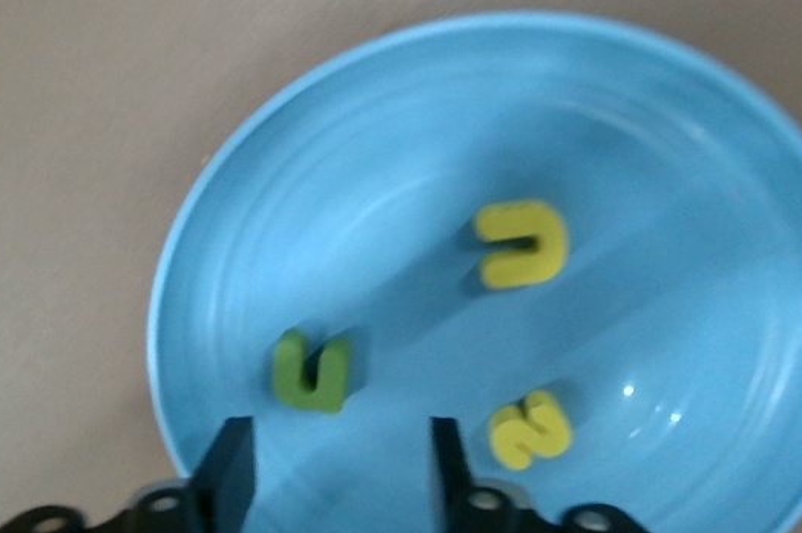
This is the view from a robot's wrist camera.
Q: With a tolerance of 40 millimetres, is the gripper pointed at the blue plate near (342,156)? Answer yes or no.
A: no
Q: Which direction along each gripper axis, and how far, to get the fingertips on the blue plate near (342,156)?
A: right by 1 millimetre / up by 80 millimetres / forward by 8 millimetres
